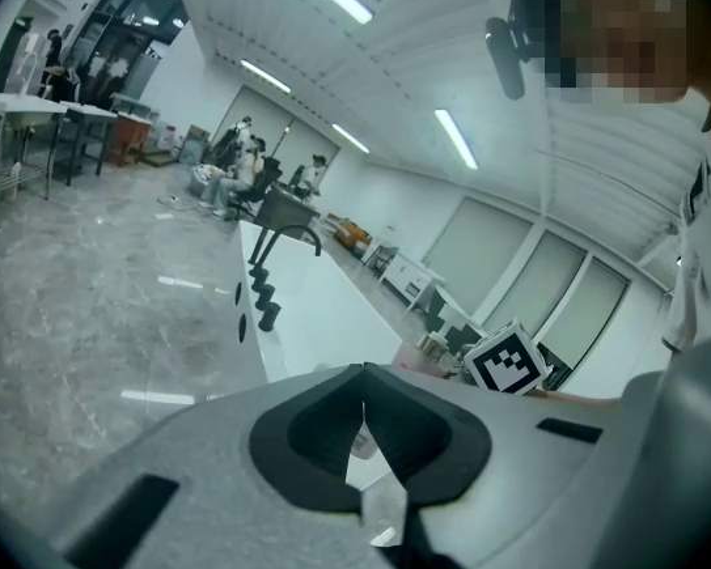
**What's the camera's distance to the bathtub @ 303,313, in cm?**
Close to 148.2cm.

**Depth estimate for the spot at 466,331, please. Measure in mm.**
2645mm from the camera.

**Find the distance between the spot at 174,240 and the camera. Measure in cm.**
Depth: 143.5cm.

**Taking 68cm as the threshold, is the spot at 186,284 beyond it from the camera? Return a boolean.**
true

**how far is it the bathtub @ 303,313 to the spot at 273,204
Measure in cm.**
It comes to 156.5cm.

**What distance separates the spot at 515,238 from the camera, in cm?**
Looks like 291.7cm.

